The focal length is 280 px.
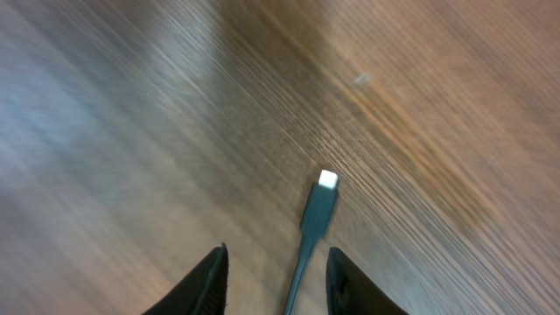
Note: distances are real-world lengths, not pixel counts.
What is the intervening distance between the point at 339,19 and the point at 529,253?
0.139 m

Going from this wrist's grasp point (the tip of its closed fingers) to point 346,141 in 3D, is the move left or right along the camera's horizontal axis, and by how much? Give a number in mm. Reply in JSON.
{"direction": "right", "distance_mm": 32}

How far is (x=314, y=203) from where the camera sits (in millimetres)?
133

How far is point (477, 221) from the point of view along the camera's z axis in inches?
5.13

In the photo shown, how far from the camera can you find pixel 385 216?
0.133m

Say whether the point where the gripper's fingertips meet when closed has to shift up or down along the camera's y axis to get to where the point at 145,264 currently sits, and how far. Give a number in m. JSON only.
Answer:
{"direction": "down", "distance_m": 0.019}

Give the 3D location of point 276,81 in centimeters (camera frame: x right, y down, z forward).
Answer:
(0.0, -3.4, 13.1)

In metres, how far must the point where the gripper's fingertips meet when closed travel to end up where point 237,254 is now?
0.049

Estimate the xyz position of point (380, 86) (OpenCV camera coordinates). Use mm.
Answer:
(47, -32, 128)

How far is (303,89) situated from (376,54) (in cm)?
3.6

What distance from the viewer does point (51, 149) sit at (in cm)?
13.9

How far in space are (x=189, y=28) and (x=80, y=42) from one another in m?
0.054

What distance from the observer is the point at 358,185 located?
0.132 m

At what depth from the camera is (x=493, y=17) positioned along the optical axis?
0.124m

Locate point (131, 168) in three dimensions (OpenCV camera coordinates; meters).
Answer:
(-0.071, 0.006, 0.138)

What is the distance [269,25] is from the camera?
0.129 m

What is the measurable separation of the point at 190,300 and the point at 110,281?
11.1cm

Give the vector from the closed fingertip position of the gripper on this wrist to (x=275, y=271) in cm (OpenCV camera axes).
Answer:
(-0.1, 2.1, 4.3)

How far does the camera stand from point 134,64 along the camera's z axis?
134mm

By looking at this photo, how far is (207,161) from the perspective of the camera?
135 mm

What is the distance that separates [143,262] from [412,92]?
15.3 centimetres

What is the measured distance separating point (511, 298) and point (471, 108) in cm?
9.1
